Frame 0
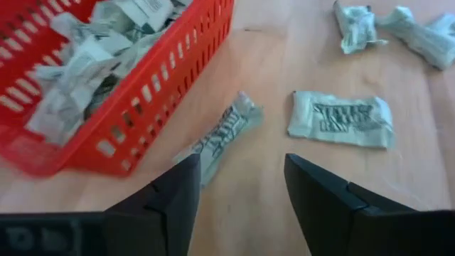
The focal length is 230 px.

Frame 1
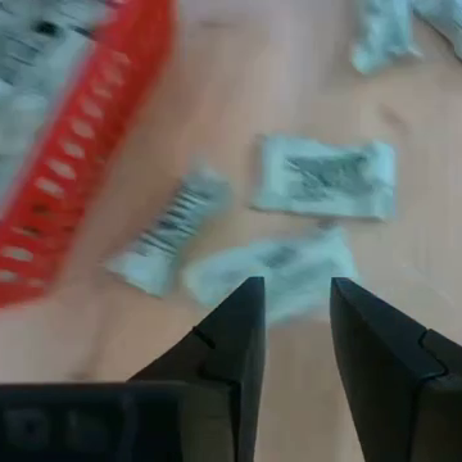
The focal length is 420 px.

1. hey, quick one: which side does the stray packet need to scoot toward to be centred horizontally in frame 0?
Left.
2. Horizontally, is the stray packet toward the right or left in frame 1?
Right.
